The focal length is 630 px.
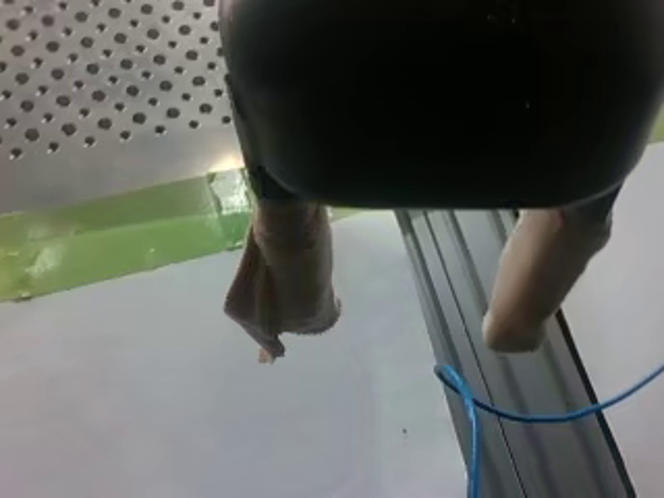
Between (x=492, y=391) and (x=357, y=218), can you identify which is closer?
(x=492, y=391)

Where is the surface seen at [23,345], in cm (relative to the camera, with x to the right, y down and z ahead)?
(-15.9, 5.0, 33.9)

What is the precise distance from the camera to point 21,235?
1.180ft

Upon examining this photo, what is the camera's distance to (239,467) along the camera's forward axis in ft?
1.07

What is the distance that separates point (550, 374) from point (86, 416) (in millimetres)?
257

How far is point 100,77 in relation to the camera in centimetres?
39.7

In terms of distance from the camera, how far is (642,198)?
1.360ft

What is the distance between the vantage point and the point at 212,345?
348 mm

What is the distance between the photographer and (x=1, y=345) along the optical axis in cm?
33.8

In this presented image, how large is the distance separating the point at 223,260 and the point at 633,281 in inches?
10.14

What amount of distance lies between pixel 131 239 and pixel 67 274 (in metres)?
0.04

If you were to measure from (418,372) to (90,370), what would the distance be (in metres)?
0.17

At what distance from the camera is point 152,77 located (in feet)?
1.33

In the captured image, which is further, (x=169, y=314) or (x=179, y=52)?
(x=179, y=52)

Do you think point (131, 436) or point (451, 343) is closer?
point (131, 436)

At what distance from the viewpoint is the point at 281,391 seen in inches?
13.49

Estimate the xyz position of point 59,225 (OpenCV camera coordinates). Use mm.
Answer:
(-150, -13, 364)
